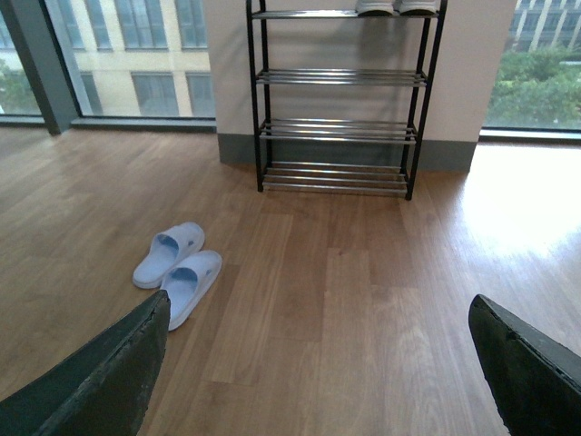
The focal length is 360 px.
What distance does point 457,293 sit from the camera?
81.0 cm

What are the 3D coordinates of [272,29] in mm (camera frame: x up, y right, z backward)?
(599, -55, -1115)

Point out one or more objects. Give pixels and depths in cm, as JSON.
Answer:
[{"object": "slides", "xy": [170, 253], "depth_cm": 89.4}, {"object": "rack", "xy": [336, 77], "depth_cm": 112.8}]

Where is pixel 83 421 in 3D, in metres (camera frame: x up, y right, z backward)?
(-0.036, -0.037, -0.065)

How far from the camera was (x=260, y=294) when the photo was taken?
815 millimetres

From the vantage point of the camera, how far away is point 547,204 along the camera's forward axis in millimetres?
1166

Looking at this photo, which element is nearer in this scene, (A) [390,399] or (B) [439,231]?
(A) [390,399]

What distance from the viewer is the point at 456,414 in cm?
58.4

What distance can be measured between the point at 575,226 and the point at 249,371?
1.034 meters

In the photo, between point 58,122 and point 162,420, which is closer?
point 162,420

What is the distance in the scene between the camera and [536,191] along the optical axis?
4.076ft

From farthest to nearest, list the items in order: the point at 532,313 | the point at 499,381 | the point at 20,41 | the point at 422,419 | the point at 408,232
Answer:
the point at 20,41 → the point at 408,232 → the point at 532,313 → the point at 422,419 → the point at 499,381

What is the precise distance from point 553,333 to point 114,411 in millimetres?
869

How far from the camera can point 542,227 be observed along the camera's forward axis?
3.450 feet

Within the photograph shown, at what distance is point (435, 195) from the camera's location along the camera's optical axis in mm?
1211

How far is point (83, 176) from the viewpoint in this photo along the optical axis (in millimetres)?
1297

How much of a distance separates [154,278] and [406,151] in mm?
938

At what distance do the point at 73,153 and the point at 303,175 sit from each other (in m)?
0.957
